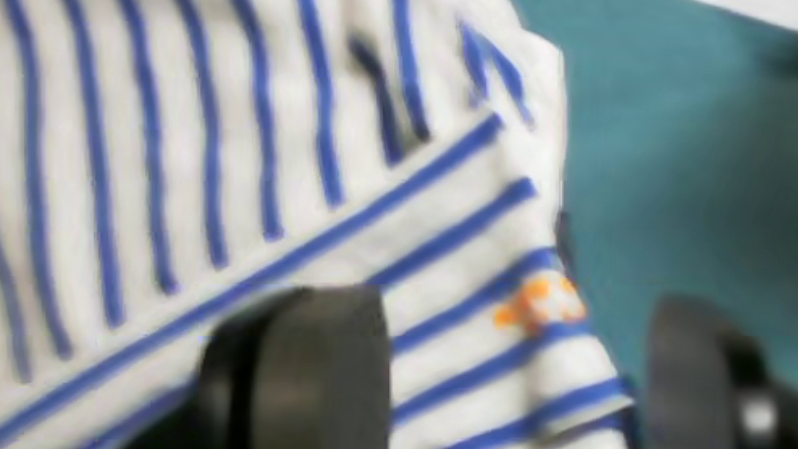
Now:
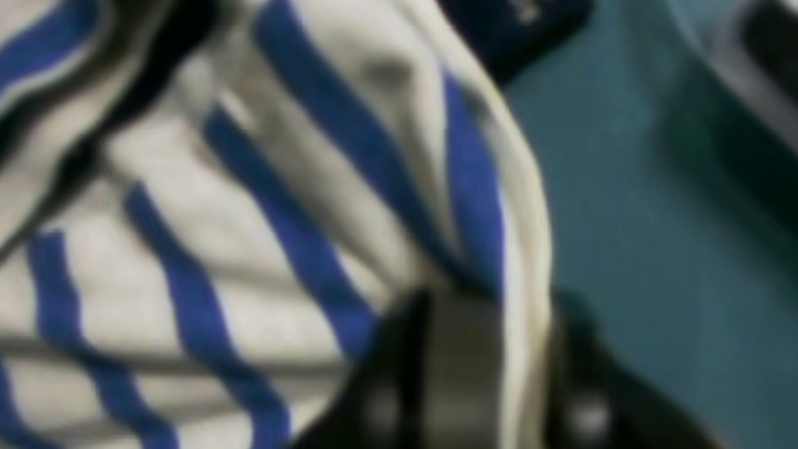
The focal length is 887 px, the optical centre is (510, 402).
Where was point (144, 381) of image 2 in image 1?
out of view
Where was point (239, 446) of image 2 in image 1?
out of view
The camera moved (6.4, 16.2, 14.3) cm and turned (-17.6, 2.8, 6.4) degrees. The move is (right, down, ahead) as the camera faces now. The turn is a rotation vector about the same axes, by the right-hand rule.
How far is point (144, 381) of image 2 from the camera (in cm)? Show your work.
Same point in image 1: out of view, so can't triangulate
Depth by eye ≈ 11.9 cm
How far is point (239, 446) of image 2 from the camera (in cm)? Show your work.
Same point in image 1: out of view, so can't triangulate
Depth by eye ≈ 12.0 cm
